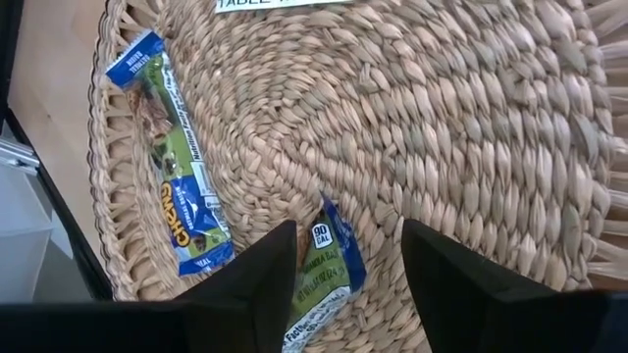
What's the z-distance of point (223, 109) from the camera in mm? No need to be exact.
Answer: Roughly 170 millimeters
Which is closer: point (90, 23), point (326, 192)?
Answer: Point (326, 192)
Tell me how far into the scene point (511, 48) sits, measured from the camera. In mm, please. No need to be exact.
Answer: Roughly 98 millimeters
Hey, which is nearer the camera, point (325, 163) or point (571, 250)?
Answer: Point (571, 250)
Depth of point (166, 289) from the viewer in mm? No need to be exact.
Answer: Roughly 213 millimeters
